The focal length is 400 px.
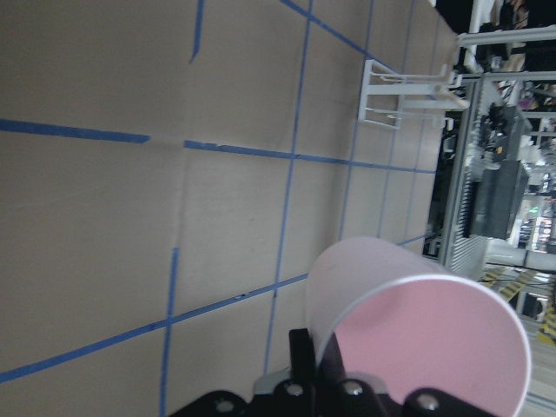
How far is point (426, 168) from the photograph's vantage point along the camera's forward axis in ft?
4.627

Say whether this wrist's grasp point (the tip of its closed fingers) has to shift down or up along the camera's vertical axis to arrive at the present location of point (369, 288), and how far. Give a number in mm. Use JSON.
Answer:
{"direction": "up", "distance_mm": 32}

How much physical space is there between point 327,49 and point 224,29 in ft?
0.913

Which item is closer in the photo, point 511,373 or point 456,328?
point 511,373

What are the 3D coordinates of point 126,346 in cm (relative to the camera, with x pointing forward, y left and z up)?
(49.6, 19.0, -16.8)

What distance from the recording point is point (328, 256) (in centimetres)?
19.0

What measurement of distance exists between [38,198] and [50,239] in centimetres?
4.3

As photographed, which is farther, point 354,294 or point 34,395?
point 34,395

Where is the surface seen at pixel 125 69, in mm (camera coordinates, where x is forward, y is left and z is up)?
(439, 169, 154)

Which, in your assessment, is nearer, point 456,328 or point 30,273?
point 456,328

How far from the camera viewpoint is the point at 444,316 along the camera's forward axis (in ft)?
0.583

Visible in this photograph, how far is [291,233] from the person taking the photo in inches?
30.03

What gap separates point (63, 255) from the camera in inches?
16.35

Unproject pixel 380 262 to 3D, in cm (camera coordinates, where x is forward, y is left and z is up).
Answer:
(15.1, -3.7, -2.0)

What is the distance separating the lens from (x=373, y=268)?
5.77 inches

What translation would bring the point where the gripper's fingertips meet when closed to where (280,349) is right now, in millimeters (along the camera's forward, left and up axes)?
(634, 13, -217)

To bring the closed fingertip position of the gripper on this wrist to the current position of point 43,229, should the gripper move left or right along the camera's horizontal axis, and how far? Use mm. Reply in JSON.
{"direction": "left", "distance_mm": 245}

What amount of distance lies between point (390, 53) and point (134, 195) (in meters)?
0.779

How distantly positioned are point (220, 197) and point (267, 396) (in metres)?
0.487

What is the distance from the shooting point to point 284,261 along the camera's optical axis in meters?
0.761

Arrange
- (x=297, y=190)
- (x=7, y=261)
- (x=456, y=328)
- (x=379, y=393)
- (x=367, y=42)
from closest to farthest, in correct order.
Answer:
1. (x=379, y=393)
2. (x=456, y=328)
3. (x=7, y=261)
4. (x=297, y=190)
5. (x=367, y=42)

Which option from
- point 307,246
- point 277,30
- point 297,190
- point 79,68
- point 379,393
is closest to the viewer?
point 379,393

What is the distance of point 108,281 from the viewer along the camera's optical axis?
0.462 m

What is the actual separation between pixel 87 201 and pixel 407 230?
111.2 centimetres

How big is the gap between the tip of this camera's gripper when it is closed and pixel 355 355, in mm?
44

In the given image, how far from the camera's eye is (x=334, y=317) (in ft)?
0.427

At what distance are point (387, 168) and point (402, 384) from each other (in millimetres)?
976
